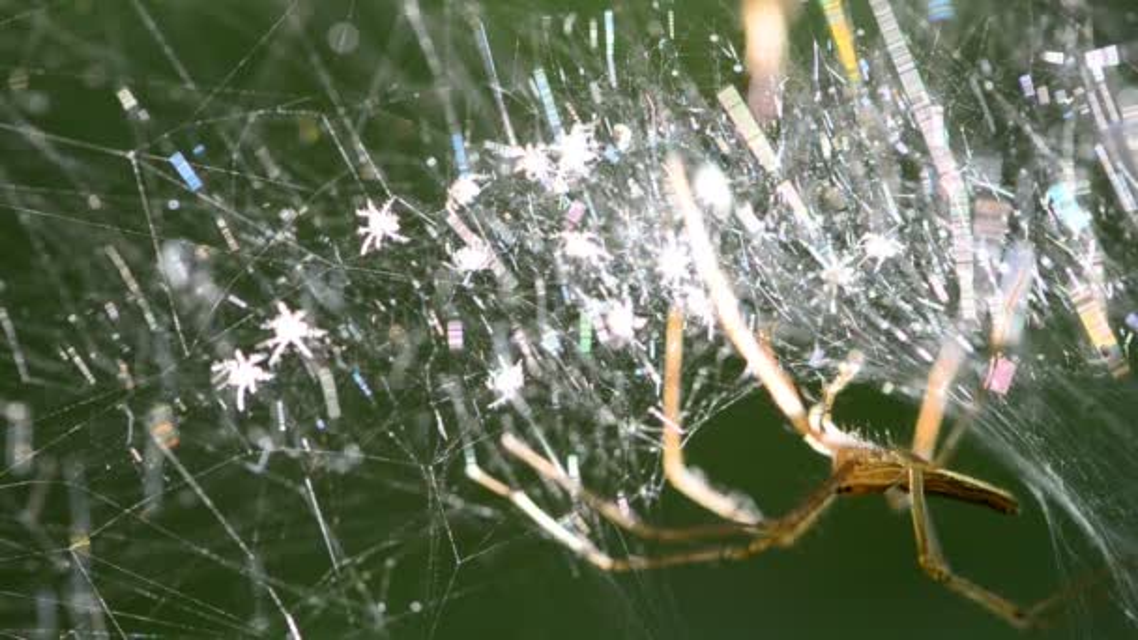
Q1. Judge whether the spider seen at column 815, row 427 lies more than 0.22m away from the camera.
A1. no

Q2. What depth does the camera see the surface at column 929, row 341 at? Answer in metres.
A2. 0.122m

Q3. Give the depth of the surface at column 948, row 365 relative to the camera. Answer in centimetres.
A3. 12.1cm

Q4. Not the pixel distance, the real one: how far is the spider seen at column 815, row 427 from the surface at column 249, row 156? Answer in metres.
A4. 0.047m

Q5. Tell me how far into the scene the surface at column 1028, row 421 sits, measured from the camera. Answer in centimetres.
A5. 11.8cm

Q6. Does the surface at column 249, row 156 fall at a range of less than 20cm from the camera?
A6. yes

